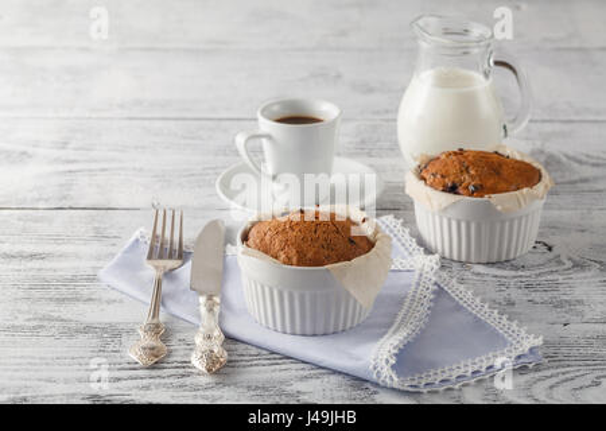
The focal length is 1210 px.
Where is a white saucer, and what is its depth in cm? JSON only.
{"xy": [337, 170], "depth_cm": 102.2}
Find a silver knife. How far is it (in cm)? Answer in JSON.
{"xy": [209, 296], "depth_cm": 80.3}
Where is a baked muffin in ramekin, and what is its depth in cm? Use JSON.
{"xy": [313, 268], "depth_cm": 76.1}
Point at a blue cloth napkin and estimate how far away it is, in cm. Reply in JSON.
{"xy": [379, 345], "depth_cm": 75.8}
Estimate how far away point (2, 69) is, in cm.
133.3
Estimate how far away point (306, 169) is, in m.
0.966
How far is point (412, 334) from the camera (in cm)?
77.4
